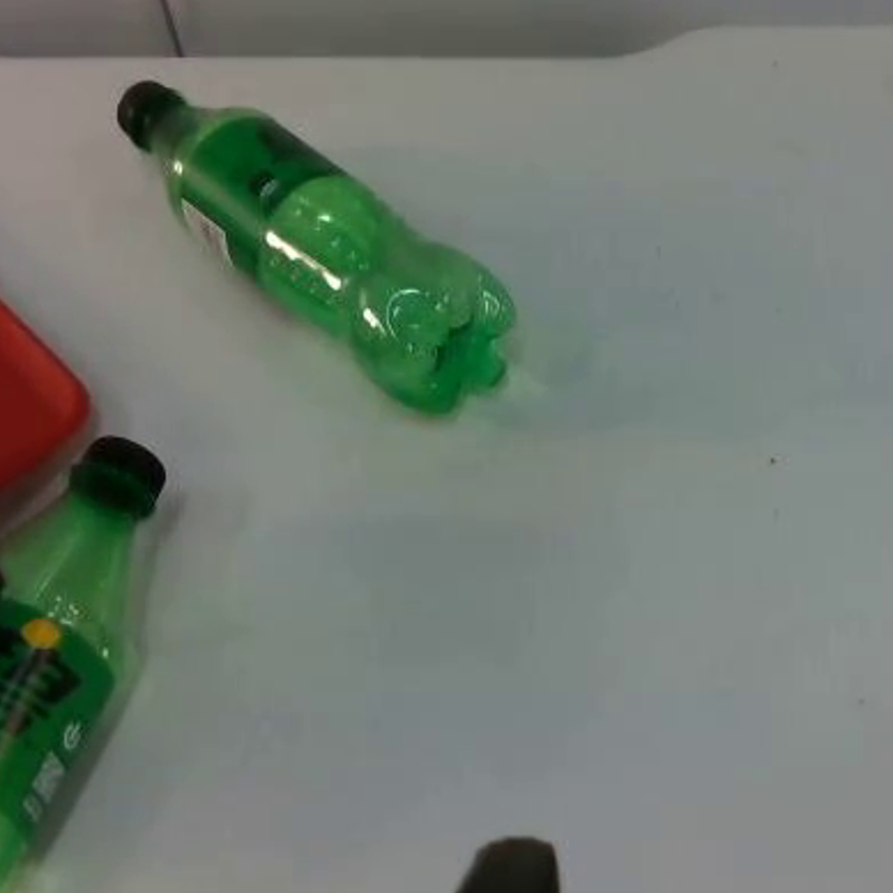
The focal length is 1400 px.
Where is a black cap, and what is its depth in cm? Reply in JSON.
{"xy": [146, 100], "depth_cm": 63.5}
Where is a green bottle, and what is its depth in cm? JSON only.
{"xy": [422, 314], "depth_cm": 52.2}
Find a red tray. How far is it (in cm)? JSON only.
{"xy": [3, 403], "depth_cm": 56.5}
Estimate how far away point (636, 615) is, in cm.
48.7
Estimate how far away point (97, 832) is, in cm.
44.3
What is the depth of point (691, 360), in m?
0.57
